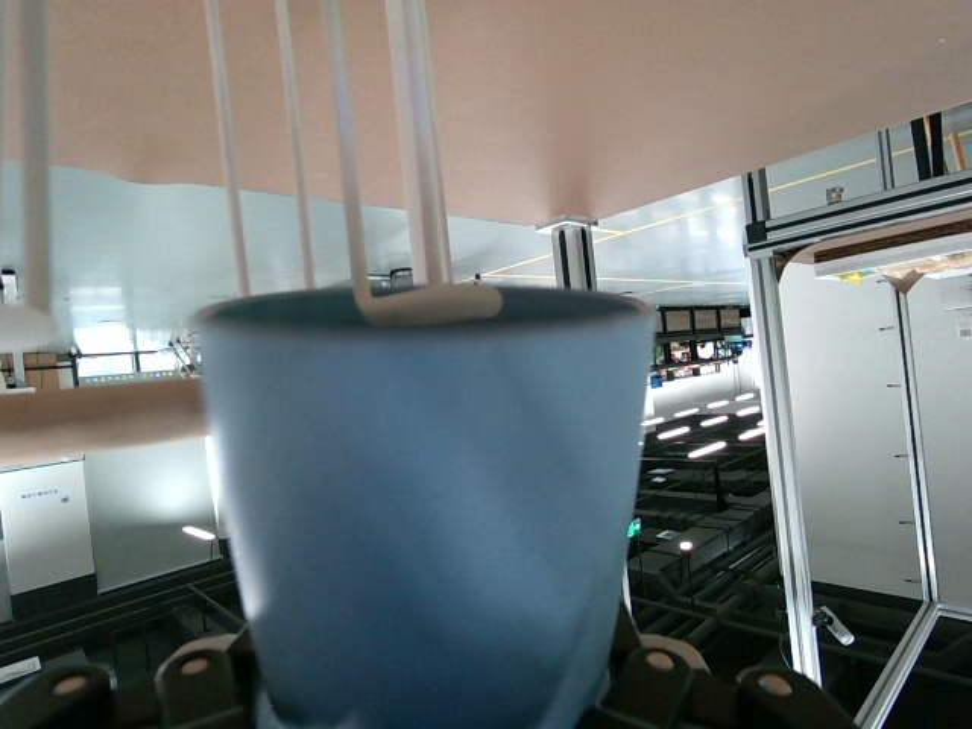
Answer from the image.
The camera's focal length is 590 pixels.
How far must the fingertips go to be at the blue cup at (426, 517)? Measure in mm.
~100 mm

